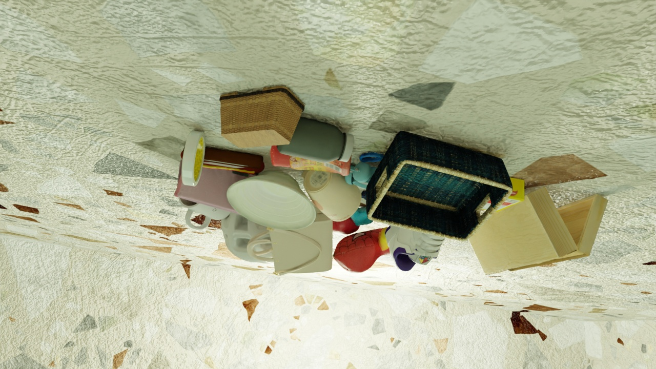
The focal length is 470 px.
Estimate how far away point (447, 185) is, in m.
0.71
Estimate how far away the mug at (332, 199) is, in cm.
91.0
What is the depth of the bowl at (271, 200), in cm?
91.9
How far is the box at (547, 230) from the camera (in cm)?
93.9
